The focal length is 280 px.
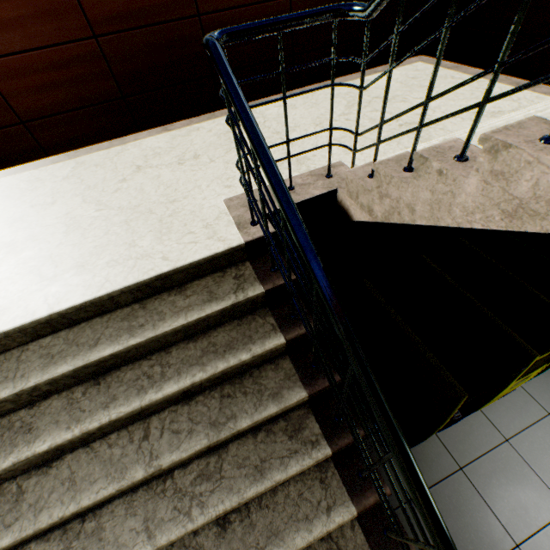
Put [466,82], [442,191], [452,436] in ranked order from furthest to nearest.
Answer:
[452,436] → [442,191] → [466,82]

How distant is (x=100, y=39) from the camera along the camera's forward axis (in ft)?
8.48

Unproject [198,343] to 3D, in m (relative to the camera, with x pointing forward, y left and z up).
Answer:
(1.75, 0.48, -0.43)

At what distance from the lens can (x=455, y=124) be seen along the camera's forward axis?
250 centimetres

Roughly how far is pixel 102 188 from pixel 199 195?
98 centimetres

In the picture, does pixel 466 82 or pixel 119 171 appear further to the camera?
pixel 119 171

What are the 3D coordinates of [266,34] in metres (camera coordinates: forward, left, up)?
(1.40, 0.04, 1.22)

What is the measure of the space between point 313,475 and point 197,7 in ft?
13.4

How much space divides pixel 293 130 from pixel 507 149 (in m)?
2.22

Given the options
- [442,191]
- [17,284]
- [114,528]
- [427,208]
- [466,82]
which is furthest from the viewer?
[17,284]

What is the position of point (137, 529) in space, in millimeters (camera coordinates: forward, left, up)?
(1464, 734, -1356)

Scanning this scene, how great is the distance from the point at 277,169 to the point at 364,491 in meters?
1.82

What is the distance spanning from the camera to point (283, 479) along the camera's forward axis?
154cm

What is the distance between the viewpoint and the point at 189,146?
282 centimetres

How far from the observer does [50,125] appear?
2.86 m

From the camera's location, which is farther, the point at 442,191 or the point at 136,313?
the point at 136,313

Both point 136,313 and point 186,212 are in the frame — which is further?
point 186,212

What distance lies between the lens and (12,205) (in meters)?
2.43

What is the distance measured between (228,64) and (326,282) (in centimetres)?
101

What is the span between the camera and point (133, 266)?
175 cm

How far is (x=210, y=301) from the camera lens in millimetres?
1730

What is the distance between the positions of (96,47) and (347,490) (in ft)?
13.6

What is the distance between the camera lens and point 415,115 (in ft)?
8.86
